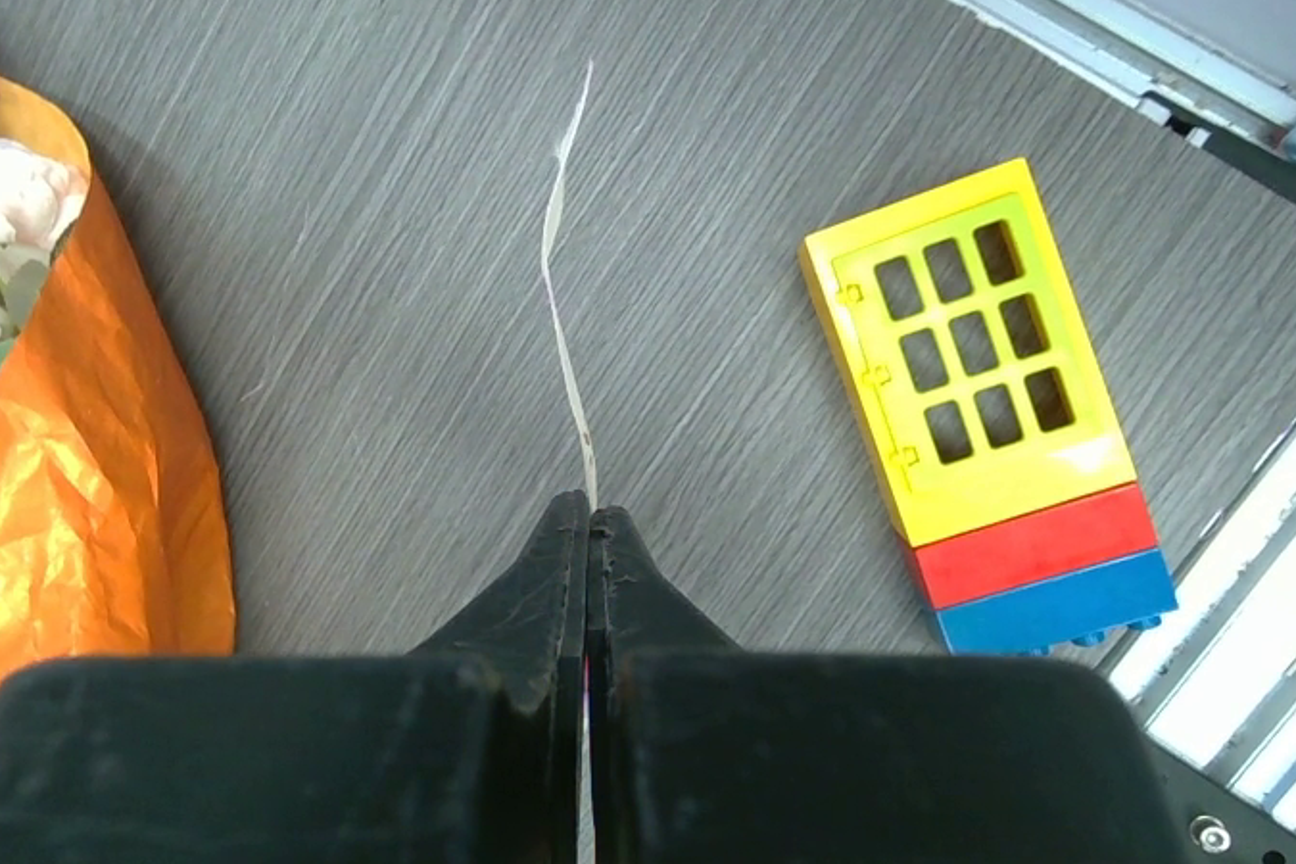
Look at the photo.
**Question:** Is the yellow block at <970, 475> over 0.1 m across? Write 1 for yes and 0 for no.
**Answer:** 0

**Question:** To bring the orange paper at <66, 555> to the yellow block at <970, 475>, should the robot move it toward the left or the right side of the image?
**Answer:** right

